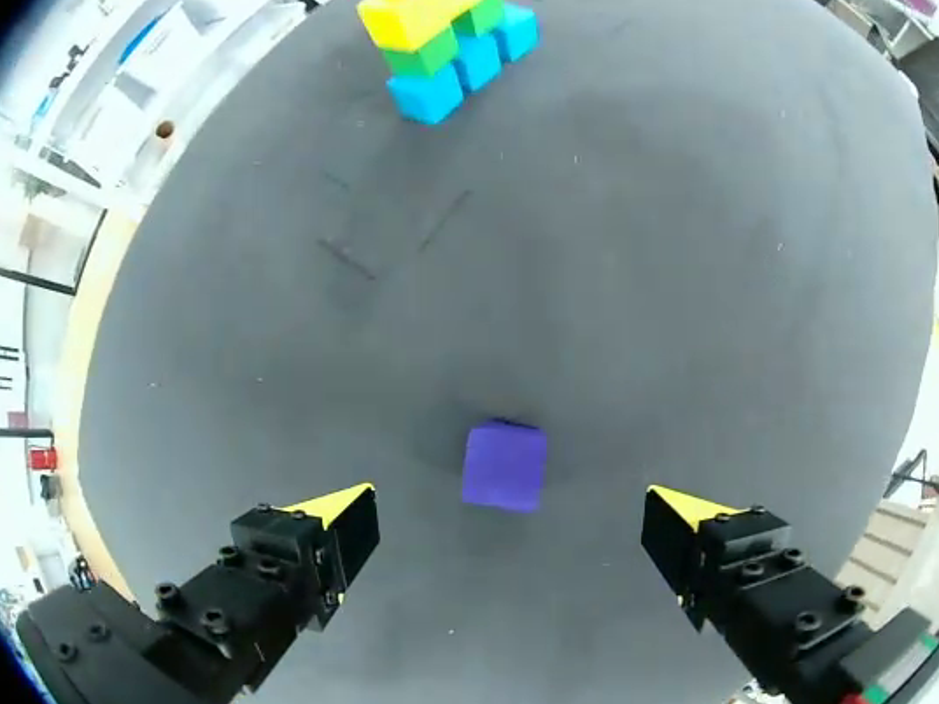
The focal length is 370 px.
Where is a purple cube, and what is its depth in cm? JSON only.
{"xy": [503, 463], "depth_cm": 13.5}
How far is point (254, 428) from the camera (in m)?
0.180
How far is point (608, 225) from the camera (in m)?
0.171
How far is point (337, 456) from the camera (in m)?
0.172
